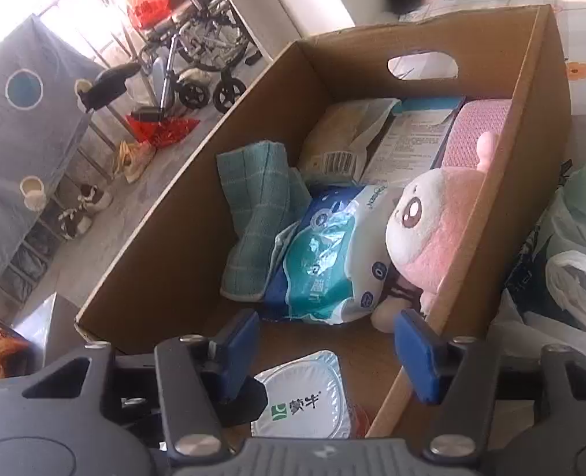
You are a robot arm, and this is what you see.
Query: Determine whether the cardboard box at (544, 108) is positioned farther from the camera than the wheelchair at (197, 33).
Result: nope
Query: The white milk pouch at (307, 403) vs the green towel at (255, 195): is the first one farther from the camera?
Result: nope
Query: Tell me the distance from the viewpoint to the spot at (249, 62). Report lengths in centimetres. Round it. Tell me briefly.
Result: The camera sees the spot at (249, 62) at a depth of 221 centimeters.
